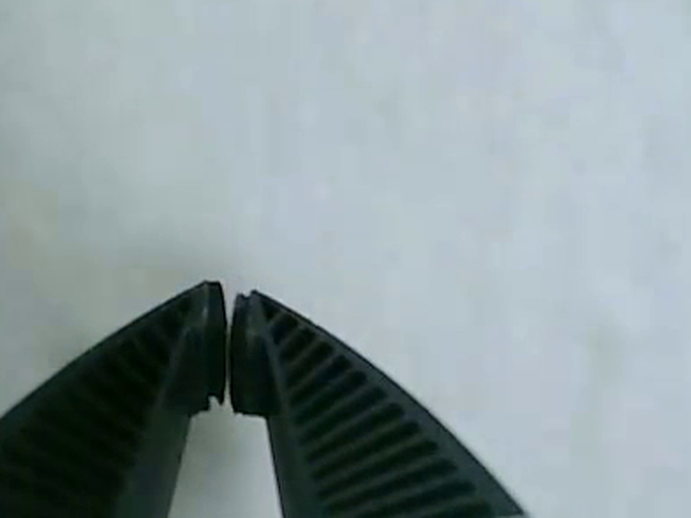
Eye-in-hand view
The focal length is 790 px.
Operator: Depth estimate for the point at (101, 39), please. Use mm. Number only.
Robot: 157
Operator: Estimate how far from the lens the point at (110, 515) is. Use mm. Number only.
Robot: 87
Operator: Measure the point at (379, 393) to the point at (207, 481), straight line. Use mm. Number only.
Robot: 70
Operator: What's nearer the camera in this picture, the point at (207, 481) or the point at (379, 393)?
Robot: point at (379, 393)
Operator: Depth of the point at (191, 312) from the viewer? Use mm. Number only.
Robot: 123
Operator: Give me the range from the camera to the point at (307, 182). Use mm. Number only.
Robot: 162
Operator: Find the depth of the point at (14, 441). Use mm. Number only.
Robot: 93
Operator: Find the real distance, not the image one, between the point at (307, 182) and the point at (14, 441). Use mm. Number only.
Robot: 84
